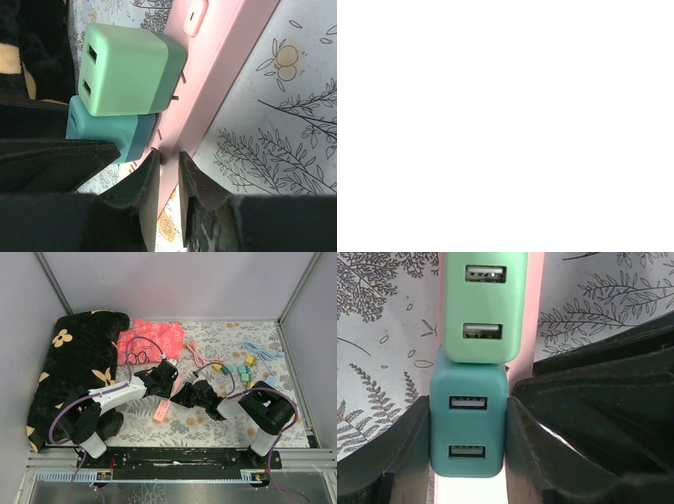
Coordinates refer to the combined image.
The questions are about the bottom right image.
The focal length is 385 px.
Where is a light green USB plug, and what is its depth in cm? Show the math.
Pixel: (483, 298)
Edge pixels: (444, 298), (524, 300)
Size in pixels = sqrt((524 - 444)**2 + (300 - 298)**2) = 80 px
Actual size ~ 2.5 cm
Depth = focal length * actual size / size in pixels = 385 * 2.5 / 80 = 12.0 cm
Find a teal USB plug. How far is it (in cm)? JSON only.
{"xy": [468, 423], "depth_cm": 12.9}
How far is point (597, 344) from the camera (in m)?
0.16
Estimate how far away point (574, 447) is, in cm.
16.4
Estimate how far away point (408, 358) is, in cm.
20.0
